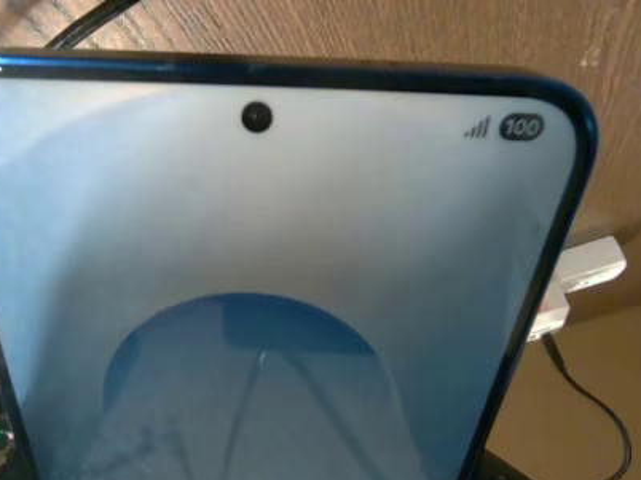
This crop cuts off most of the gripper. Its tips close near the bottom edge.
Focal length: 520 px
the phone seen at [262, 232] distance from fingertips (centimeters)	5.1
